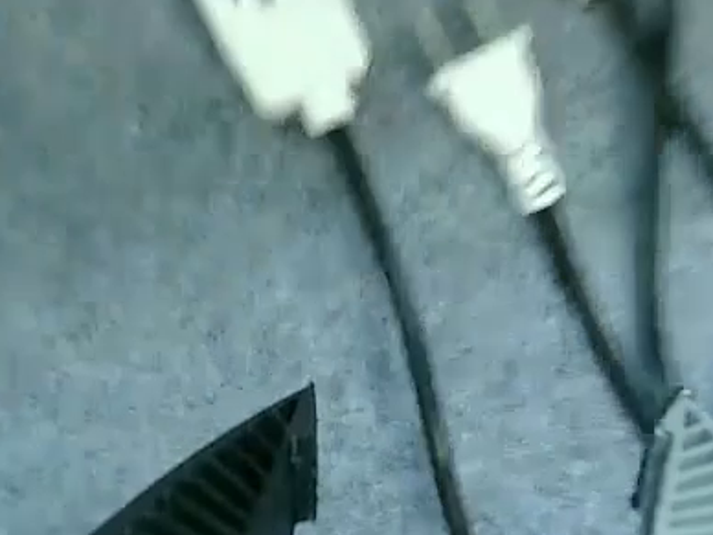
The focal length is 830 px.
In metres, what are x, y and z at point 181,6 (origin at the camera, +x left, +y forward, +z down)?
(0.040, 0.193, -0.059)

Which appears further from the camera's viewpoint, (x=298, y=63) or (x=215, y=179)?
(x=215, y=179)

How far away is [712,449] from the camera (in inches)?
4.36

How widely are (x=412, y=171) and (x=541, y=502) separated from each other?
0.084 meters

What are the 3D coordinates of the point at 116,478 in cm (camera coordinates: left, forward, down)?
(5.9, 20.4, 5.2)

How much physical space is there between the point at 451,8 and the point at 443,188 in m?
0.039

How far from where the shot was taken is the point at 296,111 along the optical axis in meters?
0.192

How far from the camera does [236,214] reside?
0.640ft

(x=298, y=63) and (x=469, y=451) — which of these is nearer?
(x=298, y=63)

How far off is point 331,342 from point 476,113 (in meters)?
0.062

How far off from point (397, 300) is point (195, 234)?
1.97 inches

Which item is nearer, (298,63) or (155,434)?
(298,63)

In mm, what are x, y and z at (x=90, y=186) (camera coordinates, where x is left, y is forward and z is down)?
(63, 198, -19)

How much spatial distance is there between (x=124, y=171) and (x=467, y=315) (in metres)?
0.087

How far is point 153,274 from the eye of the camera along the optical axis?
0.198 metres

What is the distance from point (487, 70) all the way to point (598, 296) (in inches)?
2.23

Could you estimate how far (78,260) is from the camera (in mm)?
200

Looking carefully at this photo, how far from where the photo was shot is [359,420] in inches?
7.75

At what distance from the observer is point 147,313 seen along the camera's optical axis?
19.9 centimetres

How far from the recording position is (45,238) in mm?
200

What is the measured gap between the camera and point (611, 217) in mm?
187
